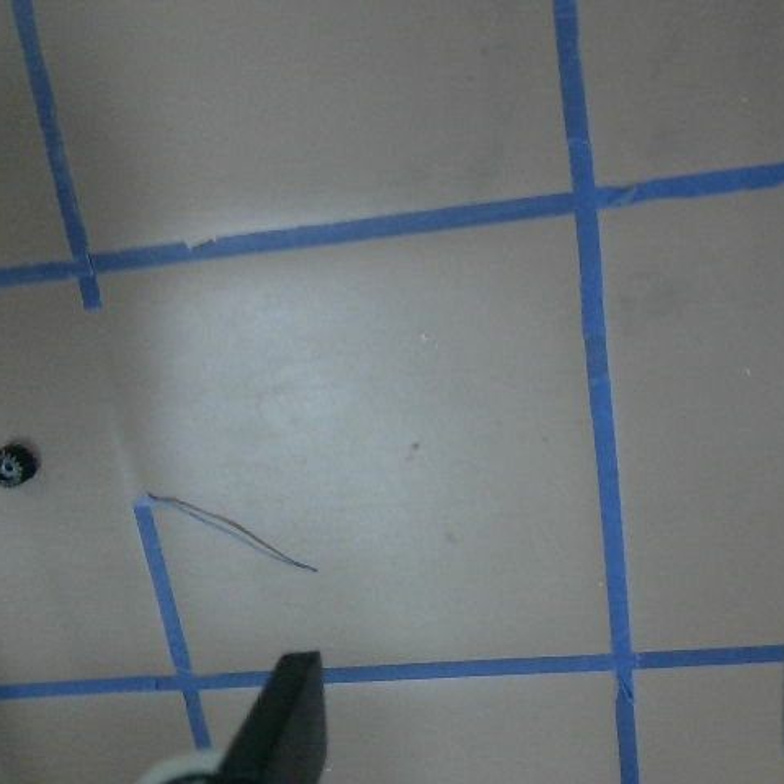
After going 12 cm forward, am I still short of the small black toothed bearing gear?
yes

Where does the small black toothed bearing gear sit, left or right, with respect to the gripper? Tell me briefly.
Should be left.

